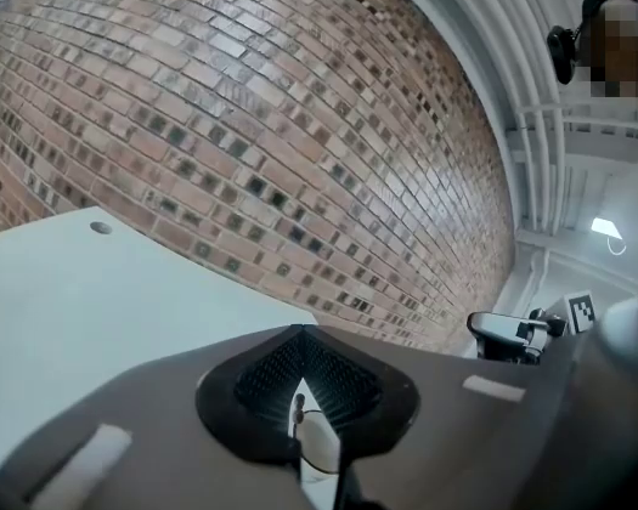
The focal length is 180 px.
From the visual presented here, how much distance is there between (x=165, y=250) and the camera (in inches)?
16.29

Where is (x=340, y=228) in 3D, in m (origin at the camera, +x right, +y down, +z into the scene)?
(0.077, -0.090, 0.634)

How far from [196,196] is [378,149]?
2.021 feet

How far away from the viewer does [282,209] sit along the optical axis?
0.53 meters

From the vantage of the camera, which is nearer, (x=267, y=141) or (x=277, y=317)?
(x=267, y=141)

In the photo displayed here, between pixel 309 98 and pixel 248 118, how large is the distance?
0.20 meters

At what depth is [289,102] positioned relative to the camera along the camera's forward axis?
0.42 m

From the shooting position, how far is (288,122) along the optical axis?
0.44 meters

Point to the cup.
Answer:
[323,449]

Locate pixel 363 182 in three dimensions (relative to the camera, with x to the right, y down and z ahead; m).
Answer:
(0.161, -0.251, 0.610)

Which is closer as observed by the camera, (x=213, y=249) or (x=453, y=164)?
(x=213, y=249)

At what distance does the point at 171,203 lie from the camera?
1.285 feet

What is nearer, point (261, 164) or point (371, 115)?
point (261, 164)

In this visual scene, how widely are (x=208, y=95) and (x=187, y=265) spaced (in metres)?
0.48

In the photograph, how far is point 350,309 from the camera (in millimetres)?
789

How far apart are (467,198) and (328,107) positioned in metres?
0.99

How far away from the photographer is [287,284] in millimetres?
623

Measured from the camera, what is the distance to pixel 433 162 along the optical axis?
2.371ft
